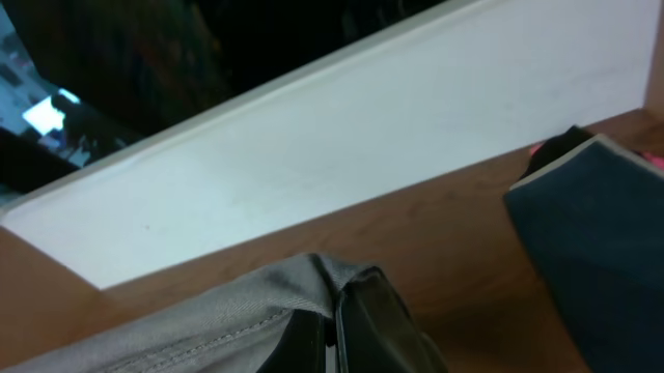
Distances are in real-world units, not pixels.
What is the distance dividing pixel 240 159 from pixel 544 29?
0.675 meters

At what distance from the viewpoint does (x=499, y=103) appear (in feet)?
2.366

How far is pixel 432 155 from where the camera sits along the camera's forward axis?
805 mm

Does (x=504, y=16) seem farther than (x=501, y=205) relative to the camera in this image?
No

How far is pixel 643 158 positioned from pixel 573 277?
31.0 cm

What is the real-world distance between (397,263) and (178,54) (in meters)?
1.020

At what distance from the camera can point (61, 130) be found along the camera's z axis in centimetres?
130.6

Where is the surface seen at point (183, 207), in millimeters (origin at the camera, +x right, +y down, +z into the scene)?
(-385, 60, 886)

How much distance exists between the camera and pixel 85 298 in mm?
1041

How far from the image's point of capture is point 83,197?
0.852m

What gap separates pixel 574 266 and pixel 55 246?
1.269 meters

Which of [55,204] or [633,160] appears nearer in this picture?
[633,160]

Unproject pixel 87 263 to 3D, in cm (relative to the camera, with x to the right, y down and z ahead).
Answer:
(-74.1, 24.2, 102.4)

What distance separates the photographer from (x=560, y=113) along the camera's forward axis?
74.3 cm

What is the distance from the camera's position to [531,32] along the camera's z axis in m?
0.626

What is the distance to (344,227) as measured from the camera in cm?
85.1

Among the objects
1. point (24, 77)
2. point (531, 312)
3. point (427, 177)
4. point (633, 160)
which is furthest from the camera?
point (24, 77)
